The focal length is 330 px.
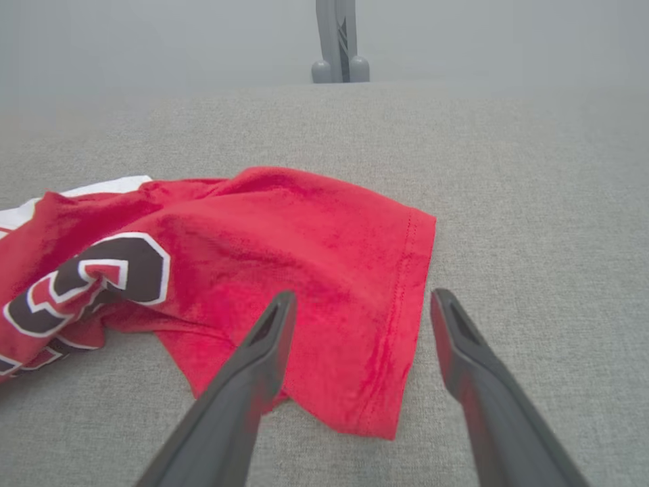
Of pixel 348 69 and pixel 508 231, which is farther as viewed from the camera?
pixel 348 69

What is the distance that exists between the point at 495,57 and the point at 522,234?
582 mm

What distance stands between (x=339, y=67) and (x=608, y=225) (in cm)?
60.6

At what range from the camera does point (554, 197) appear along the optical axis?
232 mm

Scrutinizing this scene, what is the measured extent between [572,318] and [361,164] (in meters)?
0.183

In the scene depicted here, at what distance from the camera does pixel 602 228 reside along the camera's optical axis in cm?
21.3

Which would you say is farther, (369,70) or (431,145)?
(369,70)

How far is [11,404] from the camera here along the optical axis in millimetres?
197

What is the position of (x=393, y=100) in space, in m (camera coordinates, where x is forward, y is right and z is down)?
(0.331, 0.070, -0.144)

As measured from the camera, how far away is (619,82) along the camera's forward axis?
2.044ft

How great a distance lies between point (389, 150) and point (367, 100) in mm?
86

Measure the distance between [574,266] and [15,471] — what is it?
1.105 feet

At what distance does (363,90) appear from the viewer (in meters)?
0.348

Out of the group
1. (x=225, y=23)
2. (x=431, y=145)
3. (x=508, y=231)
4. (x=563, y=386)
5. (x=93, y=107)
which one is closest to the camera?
(x=563, y=386)

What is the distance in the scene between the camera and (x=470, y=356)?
0.074 m

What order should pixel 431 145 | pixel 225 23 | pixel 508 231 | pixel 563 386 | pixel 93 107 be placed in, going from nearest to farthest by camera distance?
pixel 563 386 → pixel 508 231 → pixel 431 145 → pixel 93 107 → pixel 225 23

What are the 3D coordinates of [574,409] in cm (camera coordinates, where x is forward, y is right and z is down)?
(15.8, 12.9, 8.6)

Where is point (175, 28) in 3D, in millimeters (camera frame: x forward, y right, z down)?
(629, -273, -394)

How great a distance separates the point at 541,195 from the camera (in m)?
0.235

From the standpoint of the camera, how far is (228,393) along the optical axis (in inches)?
2.74

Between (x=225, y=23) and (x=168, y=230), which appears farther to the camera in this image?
(x=225, y=23)

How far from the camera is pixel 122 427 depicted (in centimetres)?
18.2

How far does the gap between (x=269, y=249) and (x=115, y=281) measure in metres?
0.069
